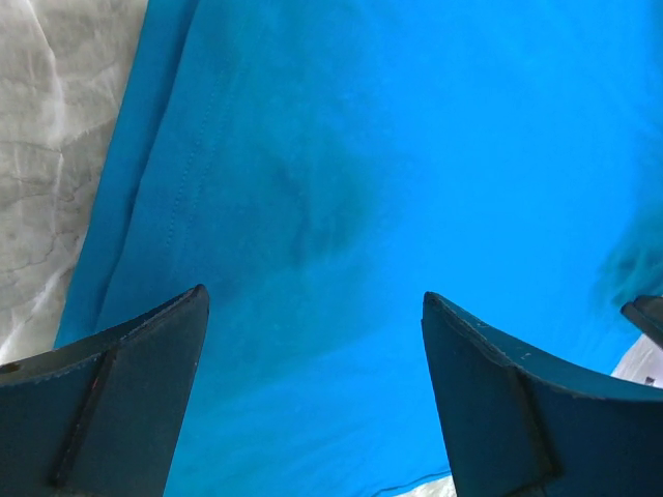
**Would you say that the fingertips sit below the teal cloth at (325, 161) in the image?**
Yes.

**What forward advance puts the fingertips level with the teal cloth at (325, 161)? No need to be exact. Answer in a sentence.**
To be level with the teal cloth at (325, 161), the gripper must still advance 6 cm.

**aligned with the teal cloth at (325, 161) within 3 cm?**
yes

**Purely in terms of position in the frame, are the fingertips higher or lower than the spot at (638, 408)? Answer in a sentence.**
In the frame, the fingertips appear higher than the spot at (638, 408).

